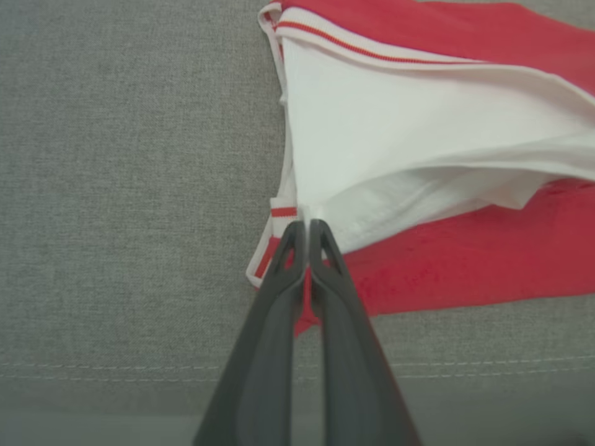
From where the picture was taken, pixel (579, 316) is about 5.7 inches away.
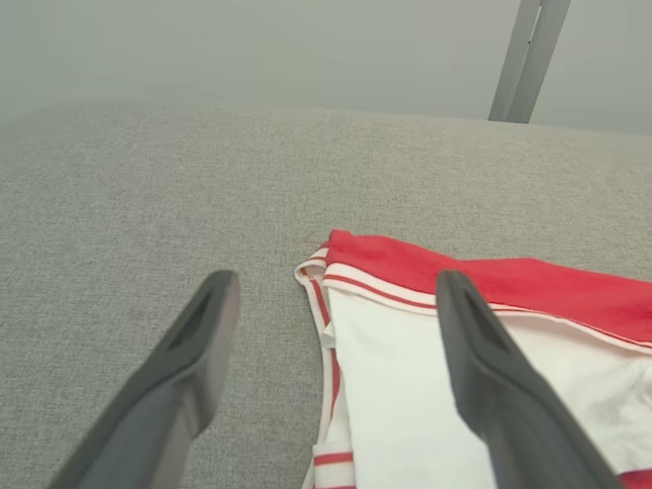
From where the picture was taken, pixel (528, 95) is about 31.8 inches away.
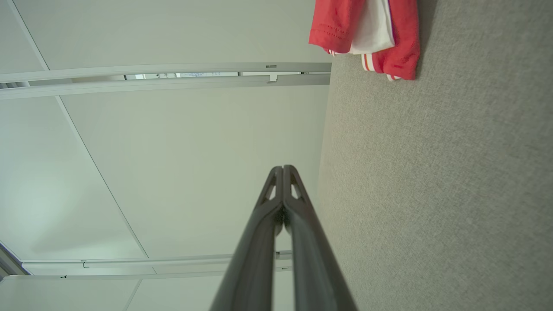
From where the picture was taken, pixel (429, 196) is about 7.1 inches away.
